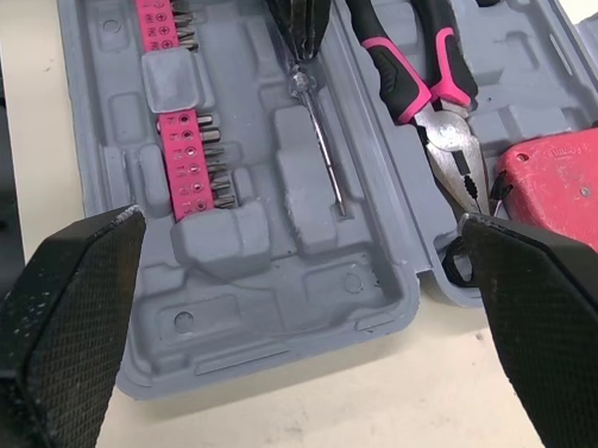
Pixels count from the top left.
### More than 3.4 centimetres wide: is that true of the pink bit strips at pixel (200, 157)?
no

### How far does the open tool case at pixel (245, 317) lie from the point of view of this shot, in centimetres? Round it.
18 centimetres

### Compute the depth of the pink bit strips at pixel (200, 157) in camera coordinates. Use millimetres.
193 millimetres

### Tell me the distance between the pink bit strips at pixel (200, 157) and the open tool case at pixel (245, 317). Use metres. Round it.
0.07 metres

